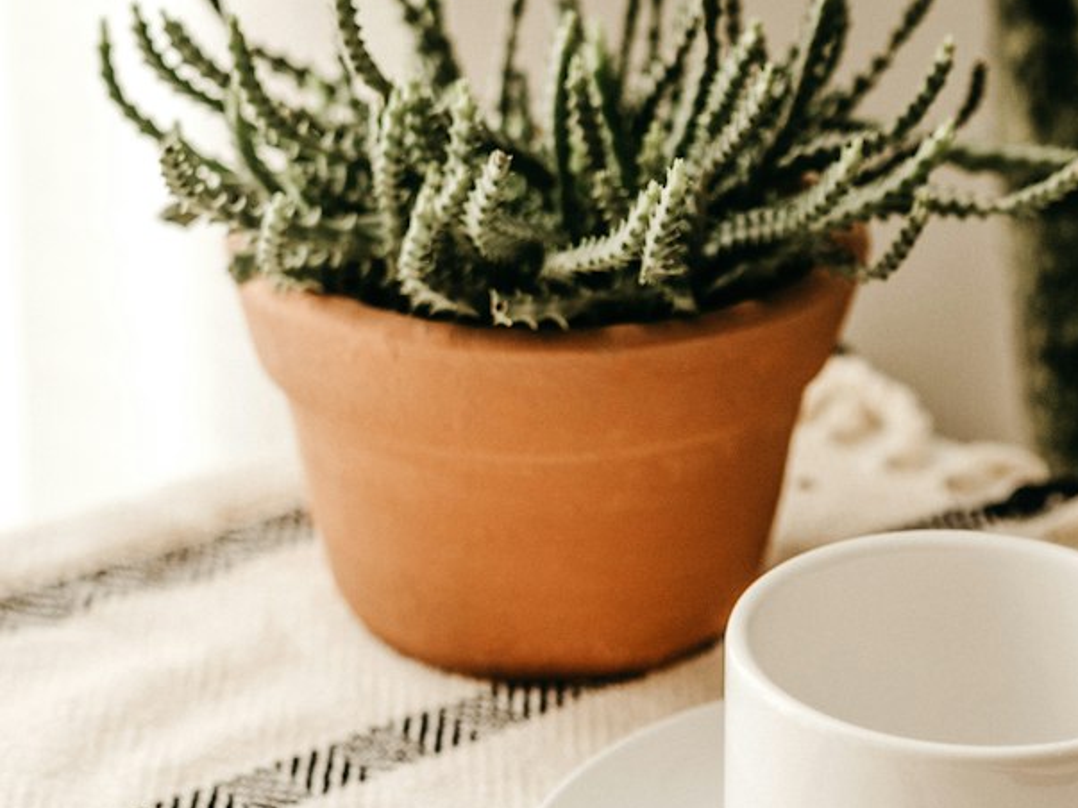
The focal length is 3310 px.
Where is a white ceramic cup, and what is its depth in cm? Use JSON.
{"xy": [987, 778], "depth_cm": 53.1}
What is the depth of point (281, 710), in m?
0.672
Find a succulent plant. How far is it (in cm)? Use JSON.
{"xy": [583, 147], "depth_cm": 67.9}
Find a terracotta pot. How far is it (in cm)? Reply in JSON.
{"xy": [542, 472], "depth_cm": 66.2}
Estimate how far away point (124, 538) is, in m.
0.732
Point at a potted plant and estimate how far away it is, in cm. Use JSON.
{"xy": [558, 276], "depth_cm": 65.7}
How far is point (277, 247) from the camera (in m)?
0.664
